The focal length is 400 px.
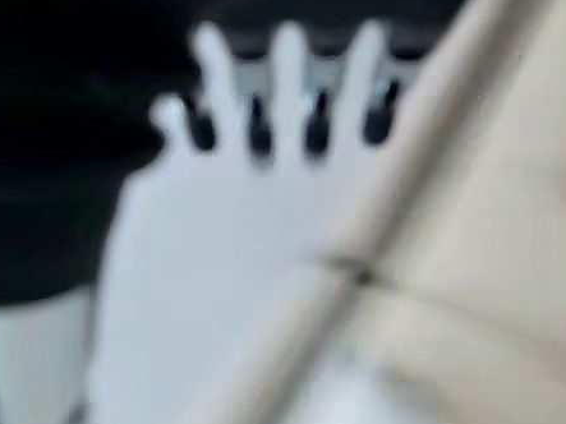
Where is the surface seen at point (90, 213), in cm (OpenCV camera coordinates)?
(-4.6, 0.0, 9.8)

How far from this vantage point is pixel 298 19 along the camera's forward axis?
0.259 feet

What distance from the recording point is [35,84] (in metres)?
0.075

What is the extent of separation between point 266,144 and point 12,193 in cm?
9.5

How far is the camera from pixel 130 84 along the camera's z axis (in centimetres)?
8.0

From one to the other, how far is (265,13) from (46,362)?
11.6cm

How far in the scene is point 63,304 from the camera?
0.113m

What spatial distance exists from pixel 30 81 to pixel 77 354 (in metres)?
0.090

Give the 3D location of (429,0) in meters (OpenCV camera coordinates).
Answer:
(0.029, -0.041, 0.079)

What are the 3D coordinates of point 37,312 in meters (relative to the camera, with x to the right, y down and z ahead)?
(-0.066, 0.027, 0.111)

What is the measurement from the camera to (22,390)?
0.127 m

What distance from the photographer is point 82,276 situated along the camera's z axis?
4.37 inches

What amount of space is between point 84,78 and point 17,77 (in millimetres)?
11

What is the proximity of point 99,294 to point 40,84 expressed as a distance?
0.070m

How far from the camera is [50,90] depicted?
7.7 centimetres

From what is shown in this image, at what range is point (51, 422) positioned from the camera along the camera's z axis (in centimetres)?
14.1

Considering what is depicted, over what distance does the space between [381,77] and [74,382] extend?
14.1 cm

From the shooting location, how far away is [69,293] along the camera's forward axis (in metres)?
0.112
